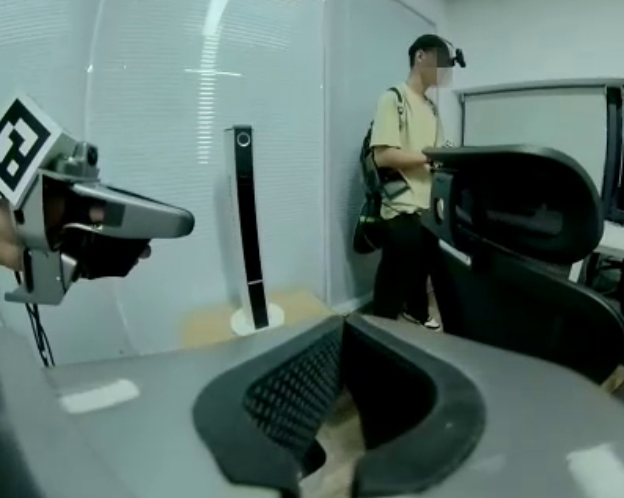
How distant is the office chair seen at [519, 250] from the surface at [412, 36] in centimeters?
204
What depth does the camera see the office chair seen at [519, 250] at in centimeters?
26
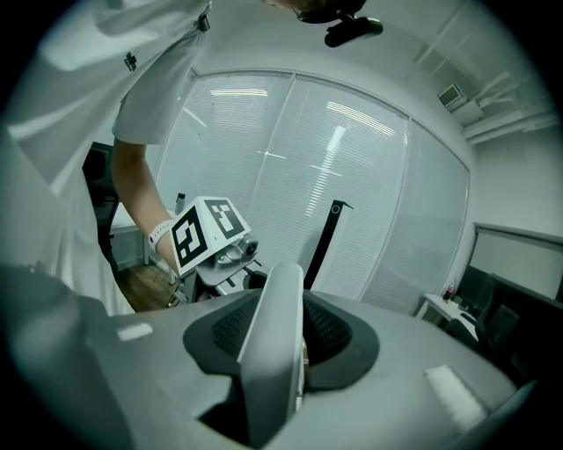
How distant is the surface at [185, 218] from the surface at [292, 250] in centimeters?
97
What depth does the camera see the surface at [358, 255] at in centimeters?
100
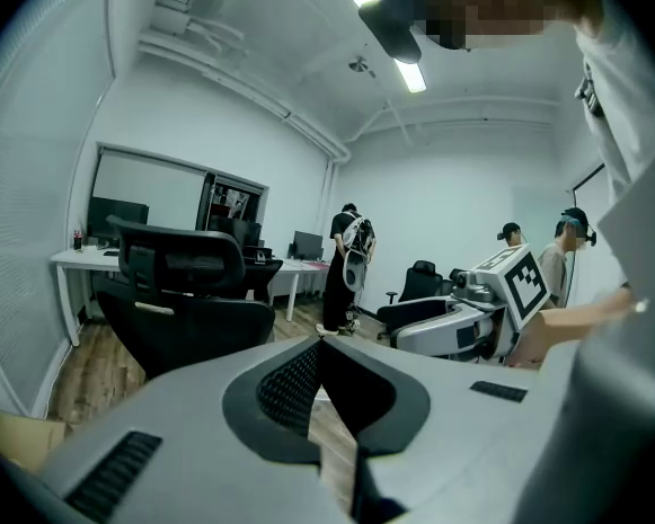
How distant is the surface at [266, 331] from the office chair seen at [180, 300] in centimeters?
22
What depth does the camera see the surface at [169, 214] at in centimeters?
151
